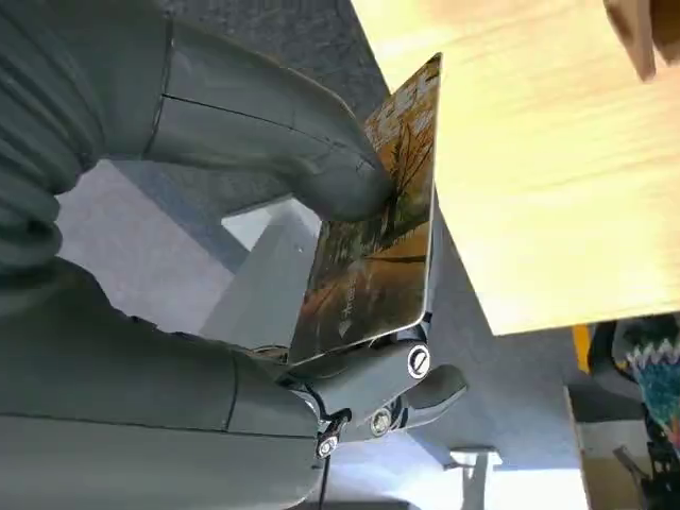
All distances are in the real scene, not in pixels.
* **pixel (121,194) to pixel (472,189) dist:** 144.0 cm
* **depth of pixel (472,189):** 33.9 cm
* **pixel (85,256) → pixel (492,26) length:** 189.3 cm
* **which farther pixel (526,303) vs pixel (190,277):** pixel (190,277)
* **depth of pixel (121,194):** 152.9 cm
* **distance camera to pixel (517,41):** 25.3 cm
* **proximity winner pixel (85,256) vs pixel (492,26):** pixel (492,26)
